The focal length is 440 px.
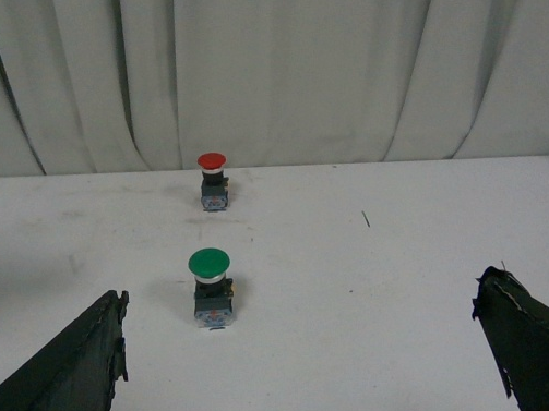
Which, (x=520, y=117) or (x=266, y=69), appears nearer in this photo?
(x=266, y=69)

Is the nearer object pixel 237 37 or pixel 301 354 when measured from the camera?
pixel 301 354

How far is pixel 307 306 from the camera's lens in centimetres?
45.8

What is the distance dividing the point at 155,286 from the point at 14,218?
10.51 inches

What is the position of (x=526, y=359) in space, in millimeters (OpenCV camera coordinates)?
(49, 30, 89)

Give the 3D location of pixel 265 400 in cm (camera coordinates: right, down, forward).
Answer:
(-0.8, 16.4, 36.7)

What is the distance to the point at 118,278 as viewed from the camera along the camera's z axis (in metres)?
0.490

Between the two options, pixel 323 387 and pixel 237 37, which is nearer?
pixel 323 387

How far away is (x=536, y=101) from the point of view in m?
0.678

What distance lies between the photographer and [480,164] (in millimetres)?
727

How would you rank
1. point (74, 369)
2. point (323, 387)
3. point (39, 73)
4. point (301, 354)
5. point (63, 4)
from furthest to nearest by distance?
point (39, 73)
point (63, 4)
point (301, 354)
point (323, 387)
point (74, 369)

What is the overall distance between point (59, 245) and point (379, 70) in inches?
19.63

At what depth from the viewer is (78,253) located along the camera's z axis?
527 mm

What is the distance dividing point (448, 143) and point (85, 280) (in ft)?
1.888

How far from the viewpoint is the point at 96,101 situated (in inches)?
23.79

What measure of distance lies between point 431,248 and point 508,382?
468mm

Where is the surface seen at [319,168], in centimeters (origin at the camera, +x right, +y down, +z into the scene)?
(7.2, -6.1, 71.4)

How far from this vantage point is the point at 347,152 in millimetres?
705

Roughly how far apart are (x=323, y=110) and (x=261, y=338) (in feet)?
1.203

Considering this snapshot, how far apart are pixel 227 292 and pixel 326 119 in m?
0.350

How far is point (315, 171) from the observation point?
0.704 m

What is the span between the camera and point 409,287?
1.591ft

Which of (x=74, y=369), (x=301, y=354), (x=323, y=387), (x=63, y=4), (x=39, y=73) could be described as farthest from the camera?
(x=39, y=73)
